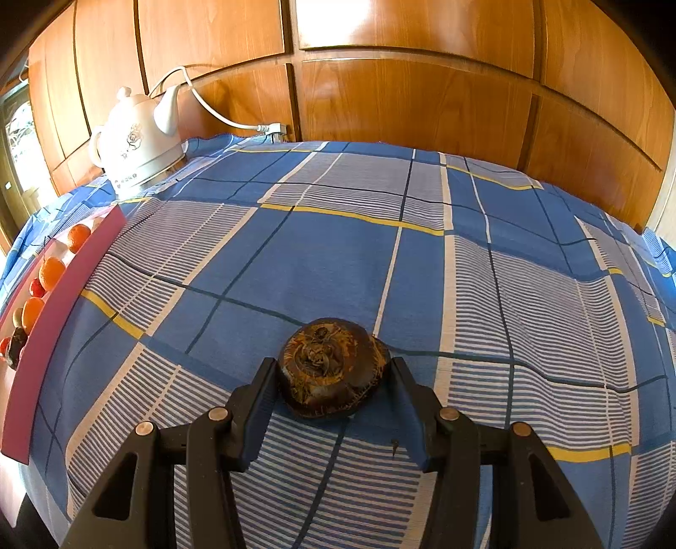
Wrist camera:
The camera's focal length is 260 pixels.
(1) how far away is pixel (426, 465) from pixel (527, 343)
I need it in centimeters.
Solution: 11.0
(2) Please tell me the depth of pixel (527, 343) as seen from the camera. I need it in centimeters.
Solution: 12.1
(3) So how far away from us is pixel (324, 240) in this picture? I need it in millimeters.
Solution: 189
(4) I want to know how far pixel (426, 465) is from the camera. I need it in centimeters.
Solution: 6.0
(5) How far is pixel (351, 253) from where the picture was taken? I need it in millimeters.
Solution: 178
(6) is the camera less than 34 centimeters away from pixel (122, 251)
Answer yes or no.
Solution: yes
